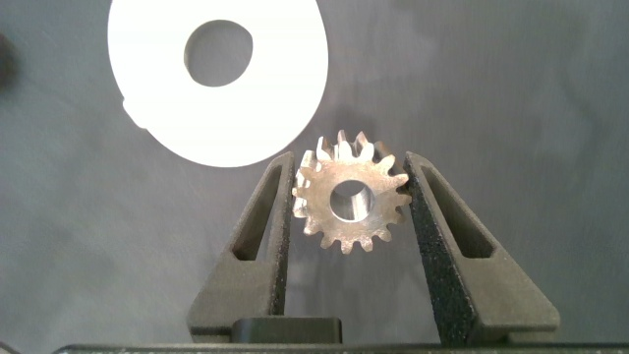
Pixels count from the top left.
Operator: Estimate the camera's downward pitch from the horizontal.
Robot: 80°
